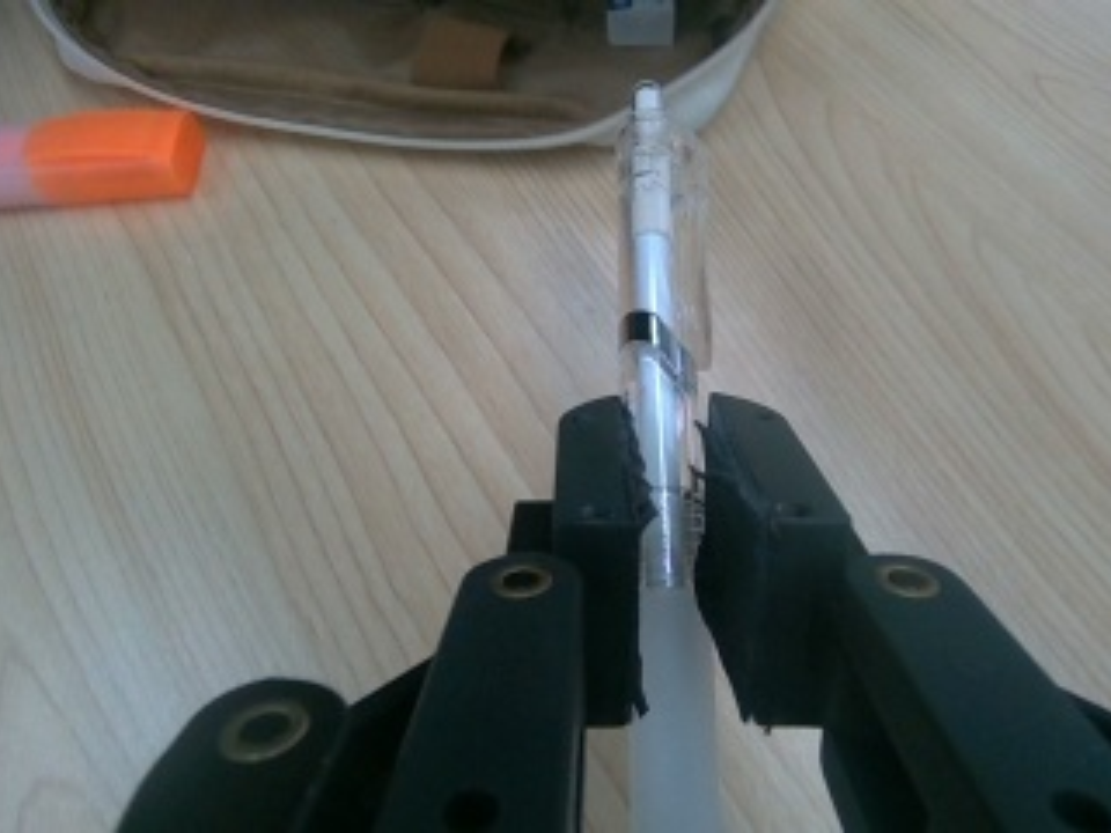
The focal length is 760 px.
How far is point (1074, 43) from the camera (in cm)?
20.6
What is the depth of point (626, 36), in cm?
20.4
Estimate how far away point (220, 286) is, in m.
0.193
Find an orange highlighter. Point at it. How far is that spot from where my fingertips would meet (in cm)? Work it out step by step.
Where the fingertips would meet: pixel (659, 459), depth ≈ 11.2 cm
Orange highlighter: pixel (105, 154), depth ≈ 19.8 cm
Forward = object depth − fingertip depth = 19.8 − 11.2 = 8.6 cm
Right of the fingertips ≈ -13.9 cm
Down from the fingertips ≈ -7.6 cm
Distance = √(forward² + right² + down²) = √(8.6² + (-13.9)² + (-7.6)²) = 18.0 cm
